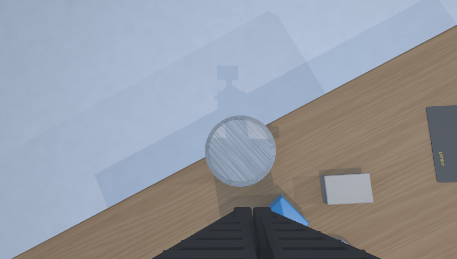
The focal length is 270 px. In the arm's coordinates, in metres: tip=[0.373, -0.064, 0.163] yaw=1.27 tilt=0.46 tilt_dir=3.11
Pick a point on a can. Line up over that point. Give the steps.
Can: at (240, 151)
Spot straight below the gripper: (258, 187)
Offset right in the picture: about -0.011 m
Offset up in the picture: about 0.032 m
Picture right, in the arm's axes = (cos(yaw), sin(yaw)) = (cos(1.27), sin(1.27)) = (0.296, 0.955)
Picture up, in the arm's axes = (-sin(yaw), cos(yaw)) = (-0.955, 0.296)
Move = offset right * picture right + offset up * picture up = -0.011 * (0.296, 0.955) + 0.032 * (-0.955, 0.296) = (-0.034, -0.001) m
New position = tip + move = (0.373, -0.064) + (-0.034, -0.001) = (0.339, -0.065) m
Distance to move = sqrt((-0.034)^2 + (-0.001)^2) = 0.034 m
Already lined up (within 0.02 m)? 0.034 >= 0.02, so no
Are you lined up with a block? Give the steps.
Block: at (346, 189)
Spot straight below the gripper: (258, 187)
Offset right in the picture: about 0.093 m
Offset up in the picture: about 0.000 m
Picture right, in the arm's axes = (cos(yaw), sin(yaw)) = (cos(1.27), sin(1.27)) = (0.296, 0.955)
Picture up, in the arm's axes = (-sin(yaw), cos(yaw)) = (-0.955, 0.296)
Move = offset right * picture right + offset up * picture up = 0.093 * (0.296, 0.955) + 0.000 * (-0.955, 0.296) = (0.028, 0.089) m
New position = tip + move = (0.373, -0.064) + (0.028, 0.089) = (0.401, 0.025) m
Distance to move = sqrt(0.028^2 + 0.089^2) = 0.093 m
Lined up (within 0.02 m)? 0.093 >= 0.02, so no
